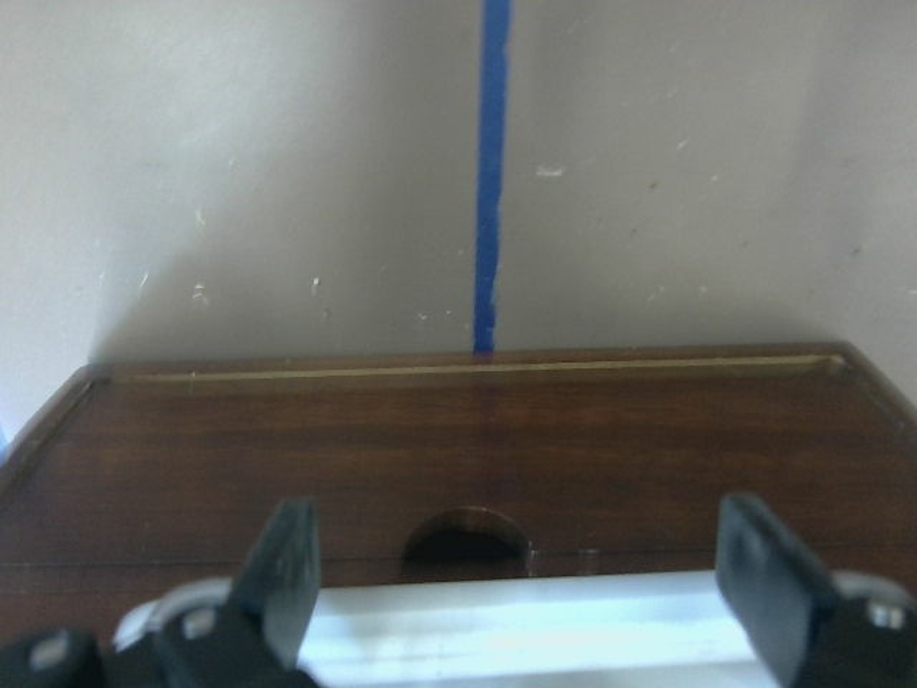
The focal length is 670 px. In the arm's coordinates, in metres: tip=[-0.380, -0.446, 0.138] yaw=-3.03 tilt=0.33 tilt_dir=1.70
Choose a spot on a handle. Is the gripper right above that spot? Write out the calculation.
Handle: at (502, 631)
Going straight down, the gripper lands at: (501, 260)
Offset right in the image ≈ -0.003 m
Offset up in the image ≈ -0.069 m
Image right, in the arm's axes = (cos(yaw), sin(yaw)) = (cos(-3.03), sin(-3.03)) = (-0.994, -0.111)
Image up, in the arm's axes = (-sin(yaw), cos(yaw)) = (0.111, -0.994)
Move = offset right × image right + offset up × image up = -0.003 × (-0.994, -0.111) + (-0.069) × (0.111, -0.994) = (-0.005, 0.069) m
New position = tip + move = (-0.380, -0.446) + (-0.005, 0.069) = (-0.385, -0.377) m
Distance to move = √((-0.005)² + 0.069²) = 0.069 m
Lined up (within 0.02 m)? 0.069 ≥ 0.02, so no
